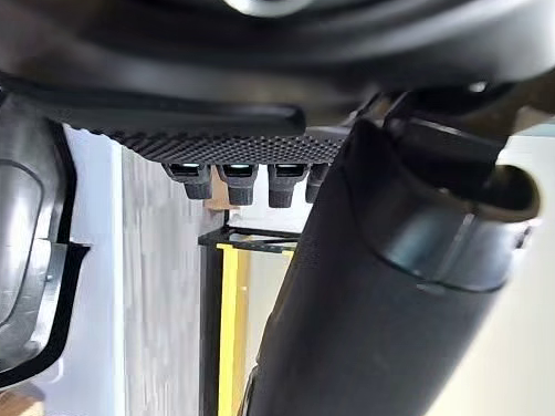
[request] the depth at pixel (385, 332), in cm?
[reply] 7.1 centimeters.
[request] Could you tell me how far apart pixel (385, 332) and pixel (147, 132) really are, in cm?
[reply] 6.9 centimeters.
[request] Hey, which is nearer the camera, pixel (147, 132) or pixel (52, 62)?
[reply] Pixel (52, 62).
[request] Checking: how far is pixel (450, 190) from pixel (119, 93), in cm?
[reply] 5.9 centimeters.
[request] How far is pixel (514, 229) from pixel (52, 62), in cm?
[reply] 8.0 centimeters.
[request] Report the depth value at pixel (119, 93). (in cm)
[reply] 5.7 centimeters.
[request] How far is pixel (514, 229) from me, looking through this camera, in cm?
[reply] 5.7 centimeters.
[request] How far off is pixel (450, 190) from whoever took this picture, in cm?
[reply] 5.9 centimeters.
